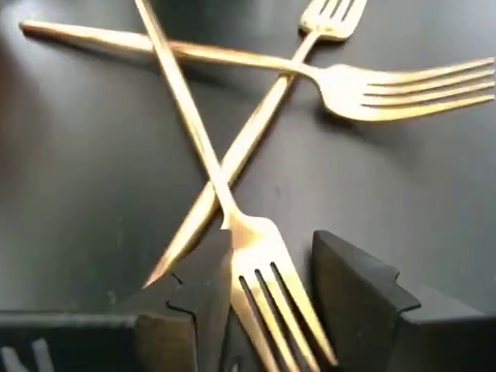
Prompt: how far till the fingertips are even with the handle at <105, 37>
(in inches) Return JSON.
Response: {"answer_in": 3.2}

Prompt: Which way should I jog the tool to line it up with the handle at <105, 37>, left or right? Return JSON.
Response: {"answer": "left"}

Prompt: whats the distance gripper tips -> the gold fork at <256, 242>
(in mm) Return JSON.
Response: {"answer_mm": 6}

